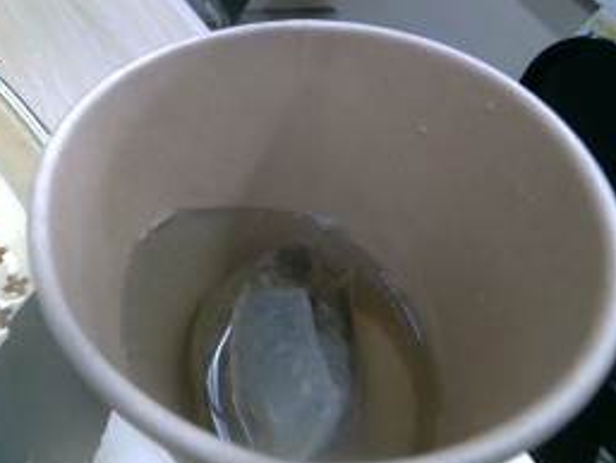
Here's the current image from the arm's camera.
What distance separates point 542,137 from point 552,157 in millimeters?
3 millimetres.
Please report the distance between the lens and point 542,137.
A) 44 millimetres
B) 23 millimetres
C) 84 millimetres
C
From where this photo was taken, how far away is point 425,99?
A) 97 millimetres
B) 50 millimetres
A
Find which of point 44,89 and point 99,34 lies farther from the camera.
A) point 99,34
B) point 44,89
A
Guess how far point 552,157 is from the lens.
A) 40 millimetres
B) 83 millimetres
B
